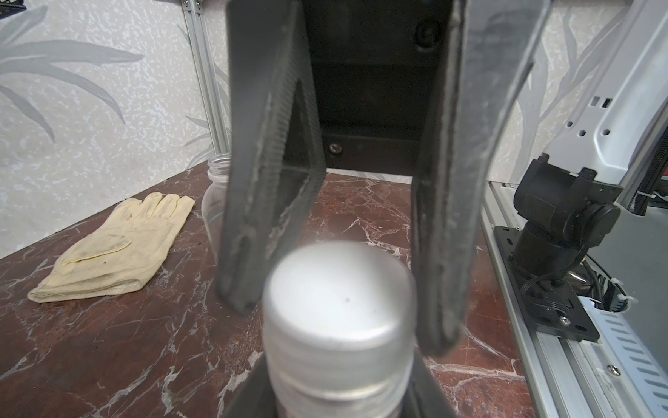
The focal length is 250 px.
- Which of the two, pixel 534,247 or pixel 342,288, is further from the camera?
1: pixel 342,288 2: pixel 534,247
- 2
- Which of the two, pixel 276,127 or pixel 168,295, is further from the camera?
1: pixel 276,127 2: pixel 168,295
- 2
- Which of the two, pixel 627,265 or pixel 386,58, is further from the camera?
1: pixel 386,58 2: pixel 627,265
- 2
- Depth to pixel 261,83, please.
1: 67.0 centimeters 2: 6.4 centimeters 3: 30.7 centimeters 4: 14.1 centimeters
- 2
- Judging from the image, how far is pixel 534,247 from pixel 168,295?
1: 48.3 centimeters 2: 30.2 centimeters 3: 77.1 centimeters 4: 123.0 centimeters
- 1
